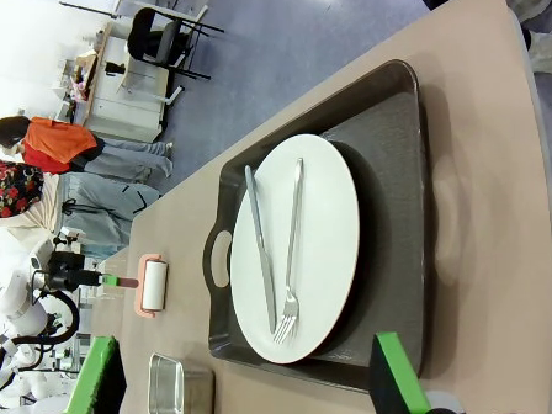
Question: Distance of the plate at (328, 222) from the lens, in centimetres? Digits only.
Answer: 45.6

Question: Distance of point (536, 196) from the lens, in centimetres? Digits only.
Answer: 28.0

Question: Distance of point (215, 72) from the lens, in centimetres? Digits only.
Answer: 350.6

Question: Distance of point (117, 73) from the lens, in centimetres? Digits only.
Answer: 403.8

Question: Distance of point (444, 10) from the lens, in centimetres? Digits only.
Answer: 38.4

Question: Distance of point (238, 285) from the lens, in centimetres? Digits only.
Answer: 58.5

